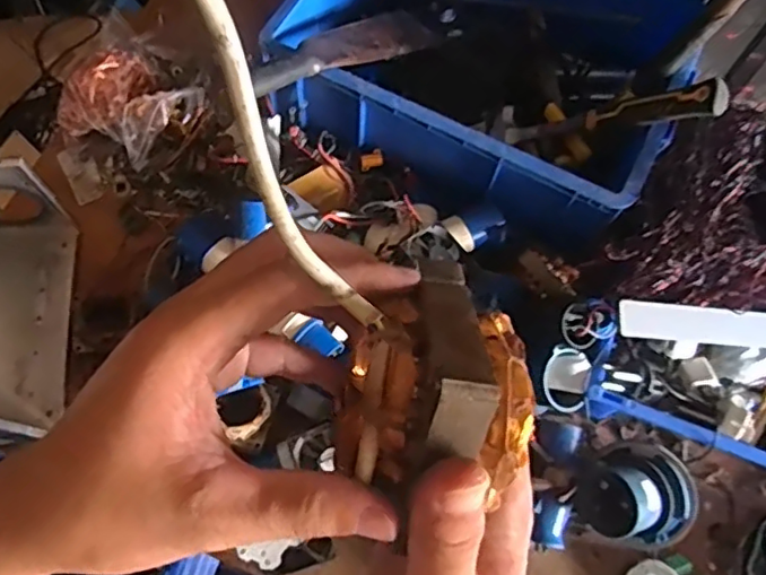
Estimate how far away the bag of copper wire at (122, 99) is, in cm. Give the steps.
Edges: (95, 51), (187, 122)
Real size ≈ 16.2 cm
Apparent size = √((187 - 95)² + (122 - 51)²) = 116 px
Focal length ≈ 650 px
Depth = focal length × real size / apparent size = 650 × 16.2 / 116 = 90.8 cm
